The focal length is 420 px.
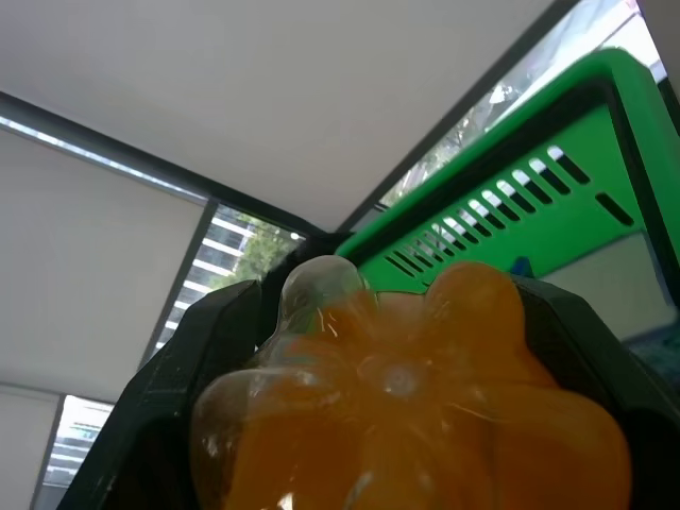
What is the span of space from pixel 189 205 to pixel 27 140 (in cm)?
34.6

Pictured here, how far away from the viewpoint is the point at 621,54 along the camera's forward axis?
0.214 m

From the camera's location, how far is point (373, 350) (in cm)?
7.1

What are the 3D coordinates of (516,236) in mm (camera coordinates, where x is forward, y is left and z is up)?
(331, -139, 15)

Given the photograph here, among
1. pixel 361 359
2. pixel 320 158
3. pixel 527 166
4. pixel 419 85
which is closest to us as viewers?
pixel 361 359

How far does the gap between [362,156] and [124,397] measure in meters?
0.827

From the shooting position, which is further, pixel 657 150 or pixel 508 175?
pixel 508 175

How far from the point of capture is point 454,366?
0.068m

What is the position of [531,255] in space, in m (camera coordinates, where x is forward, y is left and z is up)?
(0.332, -0.152, 0.000)

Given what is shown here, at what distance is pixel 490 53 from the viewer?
2.125ft

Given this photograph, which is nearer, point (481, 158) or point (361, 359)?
point (361, 359)

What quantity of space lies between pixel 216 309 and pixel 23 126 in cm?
104.3

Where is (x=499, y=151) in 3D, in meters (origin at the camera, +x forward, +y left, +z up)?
(0.284, -0.108, 0.070)

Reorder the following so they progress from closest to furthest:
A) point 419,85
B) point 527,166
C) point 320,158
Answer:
point 527,166 < point 419,85 < point 320,158

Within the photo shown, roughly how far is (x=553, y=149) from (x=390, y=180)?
629 mm

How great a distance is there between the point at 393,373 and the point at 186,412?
0.104ft

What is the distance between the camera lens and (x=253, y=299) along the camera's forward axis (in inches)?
3.66

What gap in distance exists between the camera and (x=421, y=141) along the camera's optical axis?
0.794 meters

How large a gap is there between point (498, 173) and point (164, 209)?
0.884 metres

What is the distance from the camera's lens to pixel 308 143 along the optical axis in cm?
84.8

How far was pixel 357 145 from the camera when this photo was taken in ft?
2.726

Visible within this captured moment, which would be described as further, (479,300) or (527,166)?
(527,166)

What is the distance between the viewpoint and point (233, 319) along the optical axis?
8.0cm
